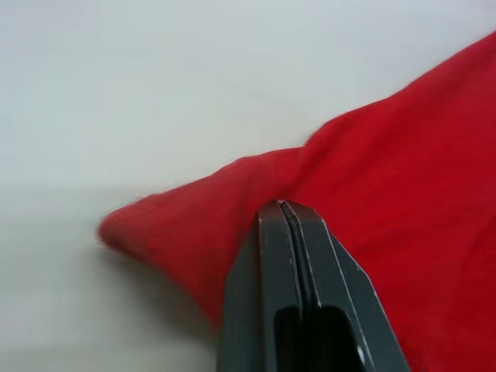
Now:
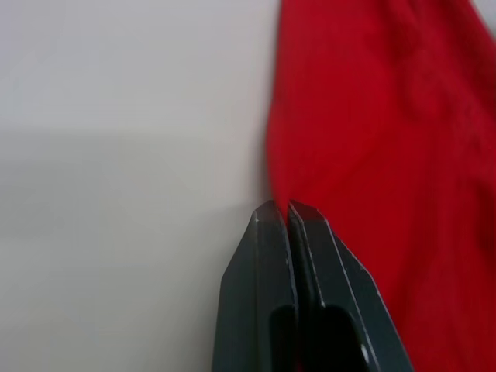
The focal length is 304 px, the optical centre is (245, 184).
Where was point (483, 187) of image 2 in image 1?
out of view
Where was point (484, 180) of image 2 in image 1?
out of view
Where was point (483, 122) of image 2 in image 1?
out of view
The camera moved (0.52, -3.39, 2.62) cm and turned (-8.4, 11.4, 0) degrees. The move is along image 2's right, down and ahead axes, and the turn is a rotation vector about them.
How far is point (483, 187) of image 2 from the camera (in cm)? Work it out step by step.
Same point in image 1: out of view, so can't triangulate
Depth ≈ 12.7 cm
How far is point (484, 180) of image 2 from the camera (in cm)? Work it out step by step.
Same point in image 1: out of view, so can't triangulate
Depth ≈ 13.0 cm
